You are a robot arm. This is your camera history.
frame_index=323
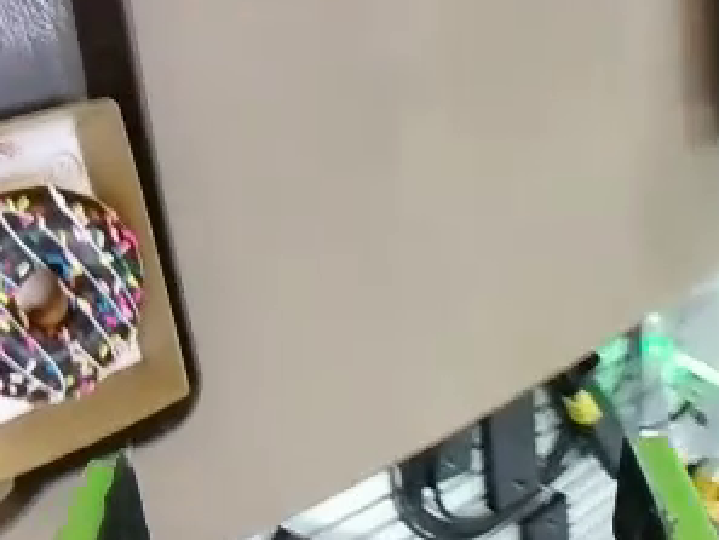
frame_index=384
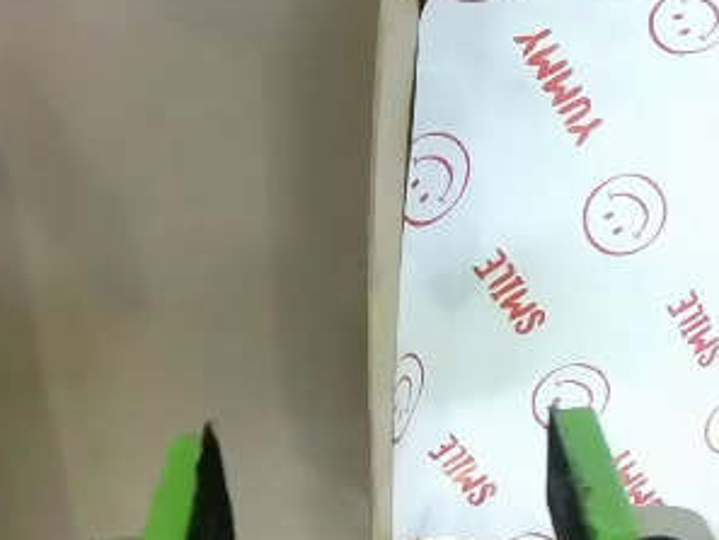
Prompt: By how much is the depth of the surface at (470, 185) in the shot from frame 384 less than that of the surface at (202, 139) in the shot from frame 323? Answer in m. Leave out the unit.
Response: 0.252

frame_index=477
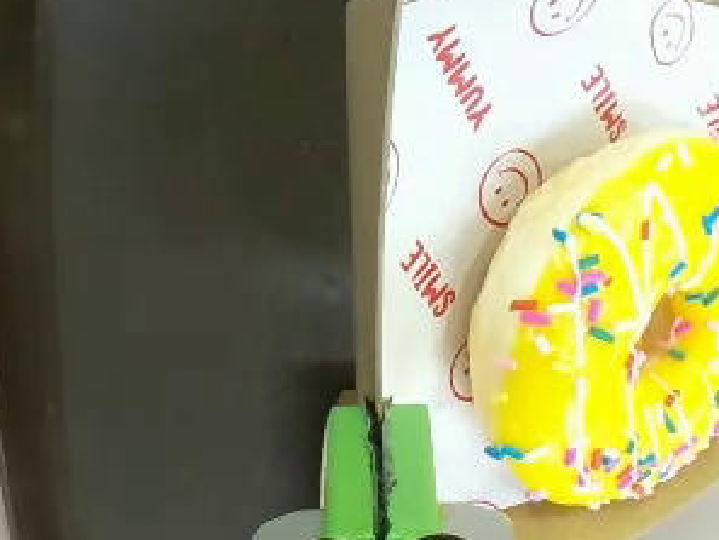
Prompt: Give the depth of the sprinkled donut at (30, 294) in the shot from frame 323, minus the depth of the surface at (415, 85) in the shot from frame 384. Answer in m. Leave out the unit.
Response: 0.187

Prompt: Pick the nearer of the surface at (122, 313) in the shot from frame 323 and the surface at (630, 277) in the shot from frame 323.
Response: surface at (122, 313) in the shot from frame 323

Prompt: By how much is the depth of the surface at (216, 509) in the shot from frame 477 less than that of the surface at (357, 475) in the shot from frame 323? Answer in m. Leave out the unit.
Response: 0.132

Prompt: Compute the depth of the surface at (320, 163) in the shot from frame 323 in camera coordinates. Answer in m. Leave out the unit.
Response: 0.462

